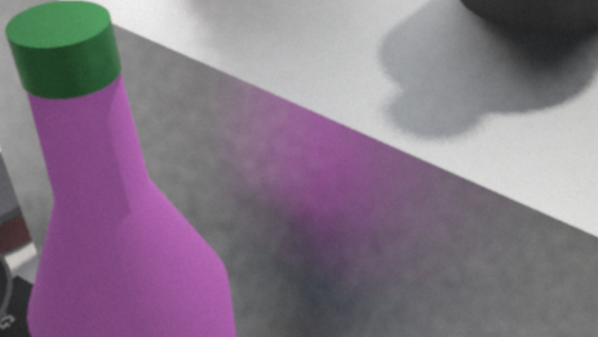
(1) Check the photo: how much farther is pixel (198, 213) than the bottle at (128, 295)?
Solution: 101 mm
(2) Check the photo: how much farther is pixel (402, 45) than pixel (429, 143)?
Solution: 53 mm
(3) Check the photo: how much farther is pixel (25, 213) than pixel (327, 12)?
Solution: 189 mm
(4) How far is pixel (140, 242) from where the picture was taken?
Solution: 267 mm
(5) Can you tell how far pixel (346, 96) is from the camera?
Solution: 284 mm
